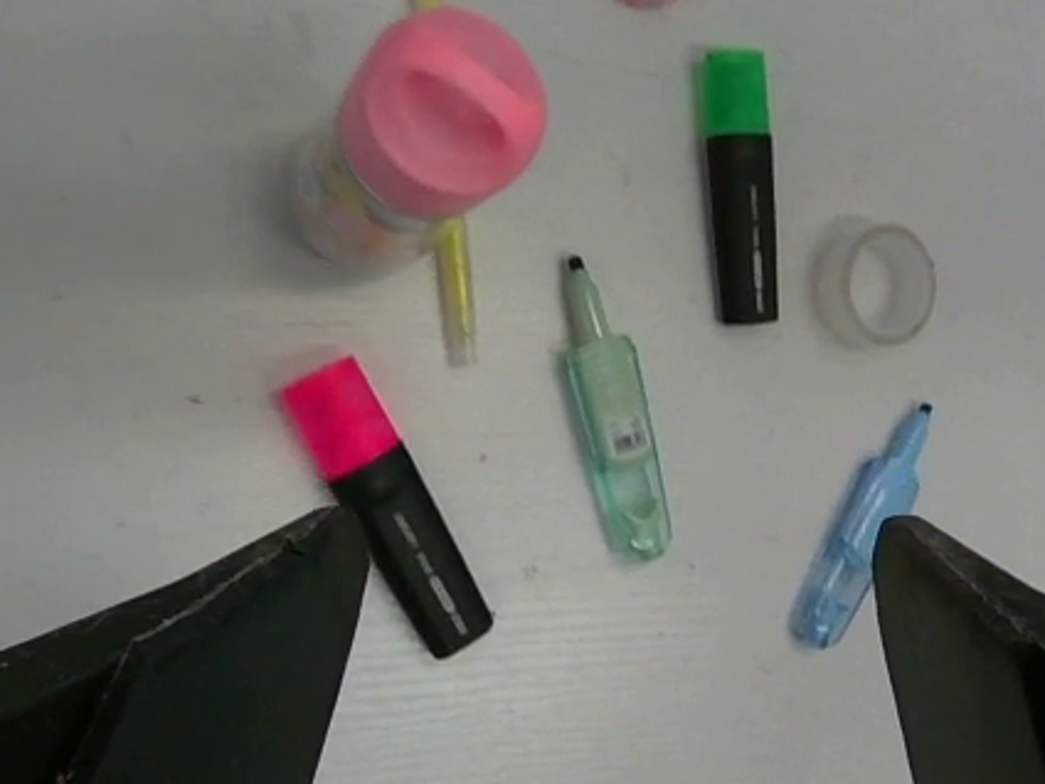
[INFO] the green pen at [600, 363] measured width: 25 millimeters
[INFO] the blue pen at [883, 489] camera depth: 407 millimeters
[INFO] direct distance the green pen at [600, 363]–the blue pen at [883, 489]: 139 millimeters
